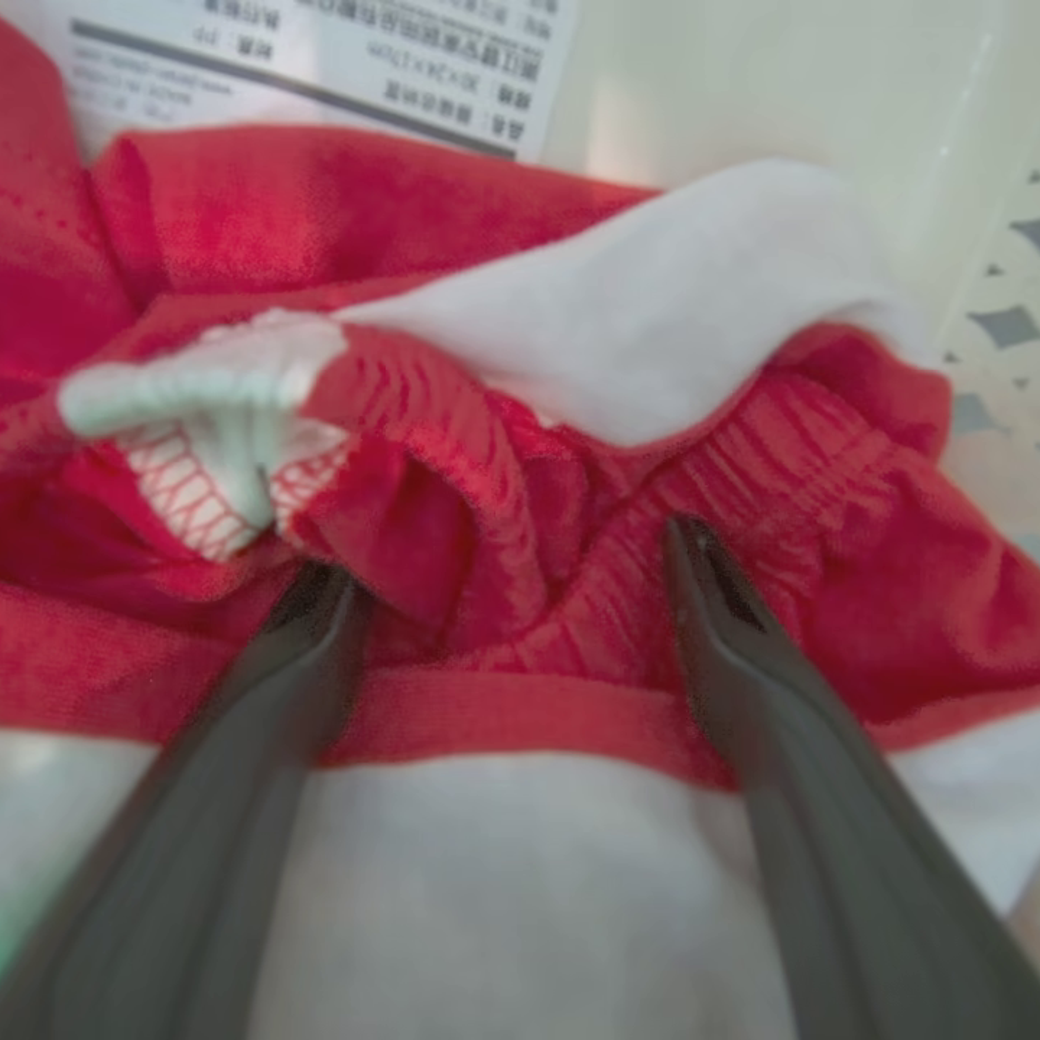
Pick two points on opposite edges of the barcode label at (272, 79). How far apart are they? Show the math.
True size: about 6.8 cm
Opposite edges: (65, 79), (556, 79)
Size in the image = 556 - 65 = 491 px
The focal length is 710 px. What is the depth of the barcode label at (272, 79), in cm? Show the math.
Distance from the camera = focal length * true size / size in the image = 710 * 6.8 / 491 = 9.8 cm
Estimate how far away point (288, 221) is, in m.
0.087
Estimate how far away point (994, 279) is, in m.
0.108
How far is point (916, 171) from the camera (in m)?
0.115
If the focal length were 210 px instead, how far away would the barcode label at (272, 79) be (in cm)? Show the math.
Distance from the camera = focal length * true size / size in the image = 210 * 6.8 / 491 = 2.9 cm
